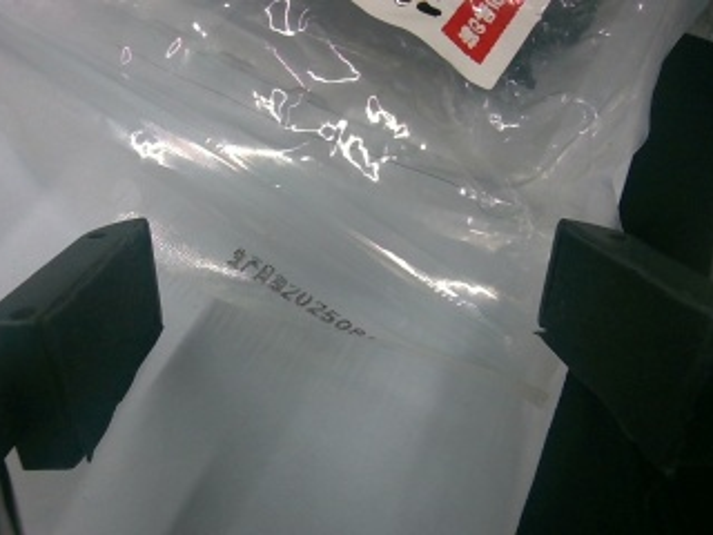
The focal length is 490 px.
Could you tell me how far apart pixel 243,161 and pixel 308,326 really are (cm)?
The Euclidean distance from pixel 243,161 to pixel 308,326 measures 4.9 centimeters.
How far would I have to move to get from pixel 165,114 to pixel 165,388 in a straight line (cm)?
The distance from pixel 165,114 to pixel 165,388 is 7.6 centimeters.
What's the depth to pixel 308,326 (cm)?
The camera sees pixel 308,326 at a depth of 10.6 centimeters.
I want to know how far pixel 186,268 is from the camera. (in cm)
Pixel 186,268 has a depth from the camera of 10.9 centimeters.
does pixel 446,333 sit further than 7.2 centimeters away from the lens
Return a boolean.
true
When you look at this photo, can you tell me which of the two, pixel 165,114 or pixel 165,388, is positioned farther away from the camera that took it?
Of pixel 165,114 and pixel 165,388, the more remote from the camera is pixel 165,114.
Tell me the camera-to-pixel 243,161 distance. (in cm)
Relative to the camera, pixel 243,161 sits at a depth of 12.5 centimeters.
